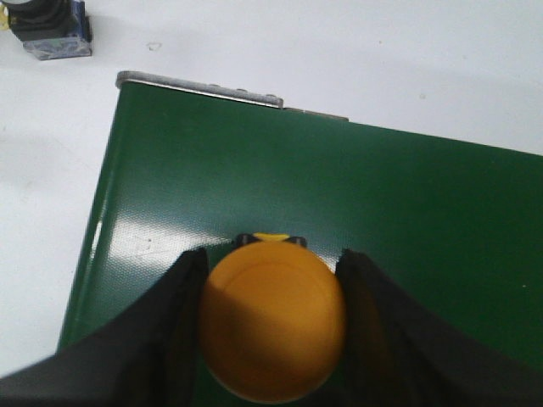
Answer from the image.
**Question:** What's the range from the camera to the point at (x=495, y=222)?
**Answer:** 19.8 centimetres

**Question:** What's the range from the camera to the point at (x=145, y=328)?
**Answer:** 7.8 centimetres

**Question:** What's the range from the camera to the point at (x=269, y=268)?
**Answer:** 10.9 centimetres

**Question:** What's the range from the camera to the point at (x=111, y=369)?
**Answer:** 6.3 centimetres

